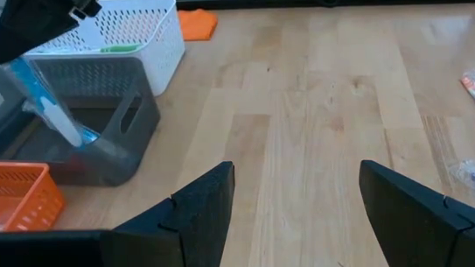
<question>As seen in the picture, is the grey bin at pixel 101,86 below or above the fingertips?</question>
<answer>In the picture, the grey bin at pixel 101,86 is above the fingertips.</answer>
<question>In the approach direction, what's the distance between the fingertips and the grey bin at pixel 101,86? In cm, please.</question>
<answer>Estimated 28.5 centimetres.</answer>
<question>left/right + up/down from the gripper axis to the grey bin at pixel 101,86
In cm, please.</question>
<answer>You'd move 24.4 centimetres left and 3.2 centimetres down.</answer>
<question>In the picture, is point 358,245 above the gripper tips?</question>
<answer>No.</answer>
